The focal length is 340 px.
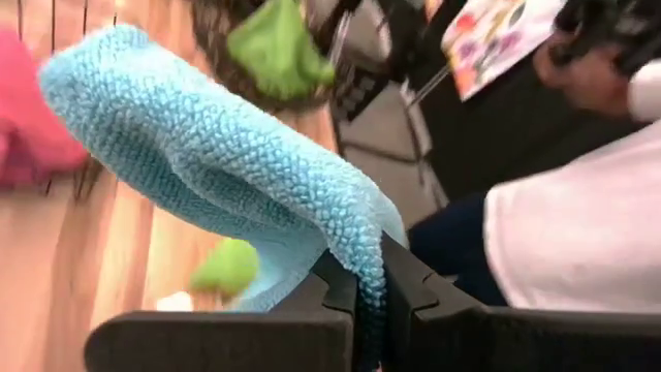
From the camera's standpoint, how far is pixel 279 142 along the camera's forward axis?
0.086 metres

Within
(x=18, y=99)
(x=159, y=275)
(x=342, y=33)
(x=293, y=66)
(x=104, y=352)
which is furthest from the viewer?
(x=342, y=33)

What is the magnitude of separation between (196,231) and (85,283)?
134 millimetres

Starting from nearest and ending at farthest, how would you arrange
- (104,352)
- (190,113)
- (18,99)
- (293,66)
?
(104,352) < (190,113) < (18,99) < (293,66)

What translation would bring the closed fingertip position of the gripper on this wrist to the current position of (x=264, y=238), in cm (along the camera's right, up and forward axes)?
(-3.3, 0.2, 0.5)

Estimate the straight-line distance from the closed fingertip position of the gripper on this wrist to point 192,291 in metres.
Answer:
0.374

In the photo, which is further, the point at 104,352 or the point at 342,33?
the point at 342,33

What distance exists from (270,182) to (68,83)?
2.20 inches

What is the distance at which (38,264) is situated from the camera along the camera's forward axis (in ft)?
1.119

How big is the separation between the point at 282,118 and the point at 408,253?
57.8 cm

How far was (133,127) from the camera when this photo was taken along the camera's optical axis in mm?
87

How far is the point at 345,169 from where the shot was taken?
0.091 metres

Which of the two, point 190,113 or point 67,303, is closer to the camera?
point 190,113

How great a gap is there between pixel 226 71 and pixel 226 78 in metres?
0.010

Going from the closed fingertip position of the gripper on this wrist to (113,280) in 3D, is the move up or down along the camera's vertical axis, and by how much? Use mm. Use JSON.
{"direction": "down", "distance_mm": 84}

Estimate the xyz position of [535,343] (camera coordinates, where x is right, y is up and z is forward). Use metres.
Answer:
(0.022, -0.016, 0.035)

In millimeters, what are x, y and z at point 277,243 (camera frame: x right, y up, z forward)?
(-19, -19, 115)

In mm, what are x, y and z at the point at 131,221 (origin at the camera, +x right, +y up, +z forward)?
(-248, -40, 411)

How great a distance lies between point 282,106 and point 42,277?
1.410 feet

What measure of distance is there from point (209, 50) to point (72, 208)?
0.329 metres

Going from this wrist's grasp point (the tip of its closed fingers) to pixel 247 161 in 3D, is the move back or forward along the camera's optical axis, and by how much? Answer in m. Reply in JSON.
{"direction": "back", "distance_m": 0.025}

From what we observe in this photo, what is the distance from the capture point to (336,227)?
83mm

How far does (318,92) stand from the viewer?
0.648 metres

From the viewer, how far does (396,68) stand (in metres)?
0.910

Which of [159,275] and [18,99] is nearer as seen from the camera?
[18,99]

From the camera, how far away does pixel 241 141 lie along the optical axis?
8.4 cm

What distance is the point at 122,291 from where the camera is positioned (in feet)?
1.225
